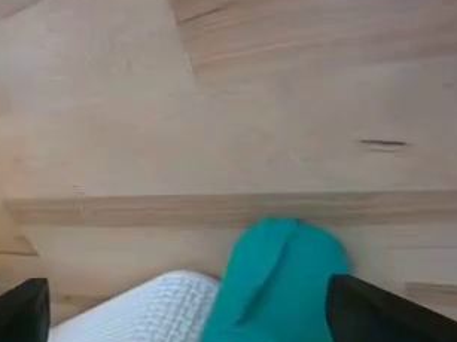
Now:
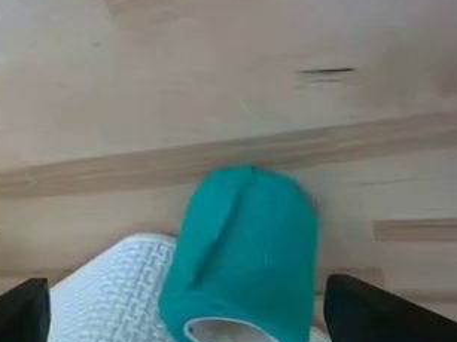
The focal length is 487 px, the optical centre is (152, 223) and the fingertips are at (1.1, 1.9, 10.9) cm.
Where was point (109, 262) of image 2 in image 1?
[148, 294]
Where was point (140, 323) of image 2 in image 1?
out of view
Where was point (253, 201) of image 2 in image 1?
[298, 251]
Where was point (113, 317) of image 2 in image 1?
out of view
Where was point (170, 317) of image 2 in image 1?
out of view
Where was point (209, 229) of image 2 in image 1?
[256, 272]
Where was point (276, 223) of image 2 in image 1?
[318, 274]
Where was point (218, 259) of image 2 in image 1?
[264, 300]
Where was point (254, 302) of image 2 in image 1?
out of view
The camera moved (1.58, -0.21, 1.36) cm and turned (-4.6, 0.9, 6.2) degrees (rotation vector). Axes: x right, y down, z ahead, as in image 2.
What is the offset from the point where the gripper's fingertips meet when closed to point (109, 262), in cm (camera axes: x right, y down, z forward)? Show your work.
Same point in image 1: (148, 294)
Lens distortion: small
Corrected for the turn = (148, 294) rotated by (4.6, -0.9, -6.2) degrees = (146, 255)
Shift in x = 146 − 109 = 37 px
Pixels from centre = 146 − 152 = -6 px
Depth = (focal length × move right − pixels from centre × move ahead) / shift = (487 × 1.58 − (-6) × 1.36) / 37 = (769.46 − (-8.16)) / 37 = 777.62 / 37 = 21.0 cm
Right of the camera = (x − centre x) × depth / focal length = (109 − 152) × 21.0 / 487 = -1.9 cm
Down from the camera = (y − centre y) × depth / focal length = (262 − 223) × 21.0 / 487 = 1.7 cm
From the fingertips = (right, down, depth) − fingertips = (-1.9, 1.7, 21.0) − (1.1, 1.9, 10.9) = (-3.0, -0.2, 10.1) cm
Would closing now pinch that exact spot? no
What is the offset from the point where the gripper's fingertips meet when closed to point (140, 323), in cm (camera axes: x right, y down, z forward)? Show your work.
Same point in image 1: out of view, so can't triangulate
Estimated depth ≈ 17.9 cm
Right of the camera = (x − centre x) × depth / focal length = (140 − 152) × 17.9 / 487 = -0.4 cm
Down from the camera = (y − centre y) × depth / focal length = (323 − 223) × 17.9 / 487 = 3.7 cm
From the fingertips = (right, down, depth) − fingertips = (-0.4, 3.7, 17.9) − (1.1, 1.9, 10.9) = (-1.5, 1.8, 7.0) cm
Would closing now pinch that exact spot? no
